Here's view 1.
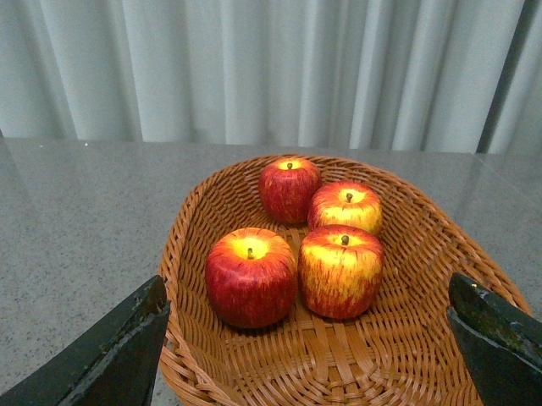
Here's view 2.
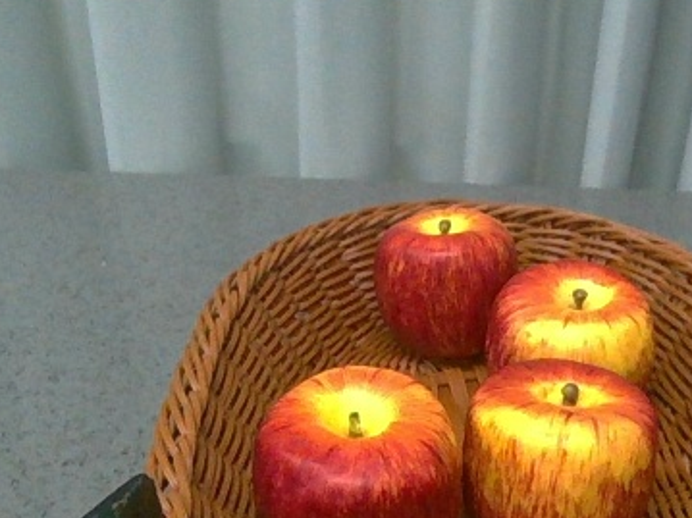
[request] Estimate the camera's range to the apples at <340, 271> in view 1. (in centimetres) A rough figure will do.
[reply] 24 cm
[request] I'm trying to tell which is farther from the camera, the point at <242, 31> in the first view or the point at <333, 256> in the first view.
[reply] the point at <242, 31> in the first view
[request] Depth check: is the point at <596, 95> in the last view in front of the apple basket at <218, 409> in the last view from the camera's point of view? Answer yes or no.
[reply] no
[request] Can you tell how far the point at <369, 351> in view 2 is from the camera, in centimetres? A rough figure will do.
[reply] 39 cm
